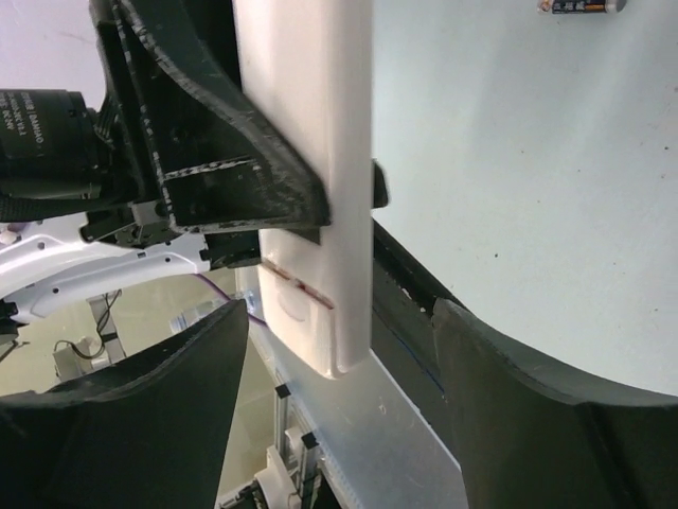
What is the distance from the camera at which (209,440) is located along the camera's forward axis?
0.102m

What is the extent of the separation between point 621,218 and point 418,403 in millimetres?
293

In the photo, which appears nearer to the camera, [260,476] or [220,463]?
[220,463]

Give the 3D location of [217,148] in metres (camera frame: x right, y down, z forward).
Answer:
(-0.047, -0.040, 0.153)

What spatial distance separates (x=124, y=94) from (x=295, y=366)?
2.321ft

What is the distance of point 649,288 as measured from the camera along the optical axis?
0.727 feet

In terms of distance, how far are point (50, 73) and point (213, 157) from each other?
60.0 cm

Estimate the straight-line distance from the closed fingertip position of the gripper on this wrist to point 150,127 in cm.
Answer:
10.0

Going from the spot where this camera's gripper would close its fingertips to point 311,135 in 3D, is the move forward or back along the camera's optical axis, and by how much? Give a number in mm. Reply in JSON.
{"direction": "back", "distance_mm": 31}

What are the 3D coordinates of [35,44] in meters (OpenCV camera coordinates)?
(-0.415, -0.287, 0.552)

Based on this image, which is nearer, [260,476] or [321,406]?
[321,406]

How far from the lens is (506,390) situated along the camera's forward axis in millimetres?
79

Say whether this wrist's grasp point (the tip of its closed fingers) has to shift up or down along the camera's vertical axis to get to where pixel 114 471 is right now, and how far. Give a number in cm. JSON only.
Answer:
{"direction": "down", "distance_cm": 1.6}

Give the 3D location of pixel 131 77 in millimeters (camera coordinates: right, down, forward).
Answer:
(-80, -68, 155)

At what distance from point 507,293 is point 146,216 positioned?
24.9 centimetres

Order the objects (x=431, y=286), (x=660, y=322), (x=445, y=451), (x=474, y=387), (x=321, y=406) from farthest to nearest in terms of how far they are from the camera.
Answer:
(x=321, y=406), (x=445, y=451), (x=431, y=286), (x=660, y=322), (x=474, y=387)

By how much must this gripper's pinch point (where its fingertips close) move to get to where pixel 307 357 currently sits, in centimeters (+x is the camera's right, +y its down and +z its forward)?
(-1.3, 2.2, 1.1)

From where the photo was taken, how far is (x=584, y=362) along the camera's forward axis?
268 millimetres

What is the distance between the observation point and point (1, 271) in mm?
316

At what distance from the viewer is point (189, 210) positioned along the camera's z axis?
17.0cm

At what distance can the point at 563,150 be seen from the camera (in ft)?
0.796

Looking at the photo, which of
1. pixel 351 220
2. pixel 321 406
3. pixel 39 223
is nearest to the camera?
pixel 351 220

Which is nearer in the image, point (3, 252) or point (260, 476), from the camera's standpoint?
point (3, 252)

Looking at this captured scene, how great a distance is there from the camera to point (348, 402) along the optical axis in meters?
0.622

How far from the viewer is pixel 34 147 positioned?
0.719ft

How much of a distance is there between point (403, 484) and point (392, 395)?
13.6 cm

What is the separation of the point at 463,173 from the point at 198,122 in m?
0.214
